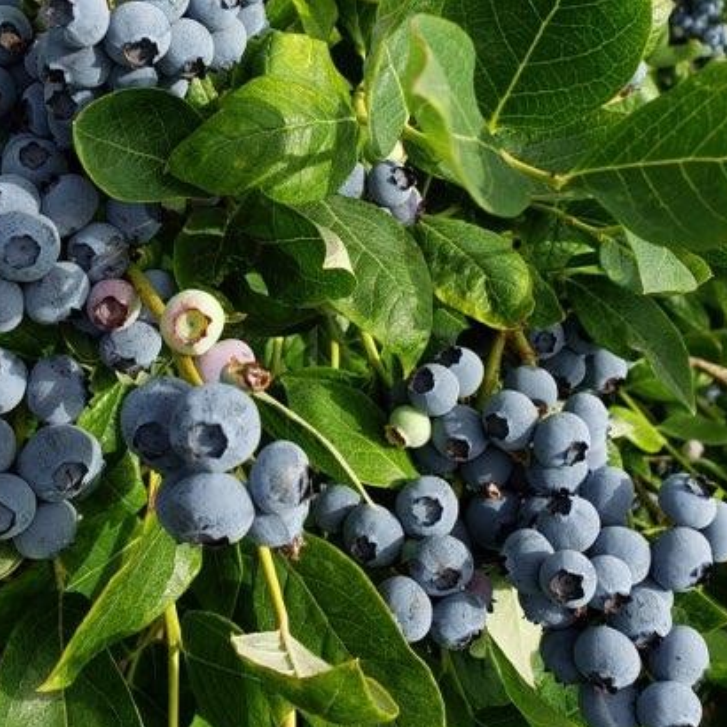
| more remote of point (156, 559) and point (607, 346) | point (607, 346) |
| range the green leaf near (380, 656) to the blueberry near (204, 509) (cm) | 5.2 |
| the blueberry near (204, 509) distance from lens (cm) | 27.8 |
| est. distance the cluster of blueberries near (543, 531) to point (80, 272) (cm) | 10.5 |
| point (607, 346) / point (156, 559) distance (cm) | 11.4 |
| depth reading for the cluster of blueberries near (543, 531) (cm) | 32.5 |
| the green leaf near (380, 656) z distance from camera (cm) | 30.4 |
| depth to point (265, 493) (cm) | 28.9 |
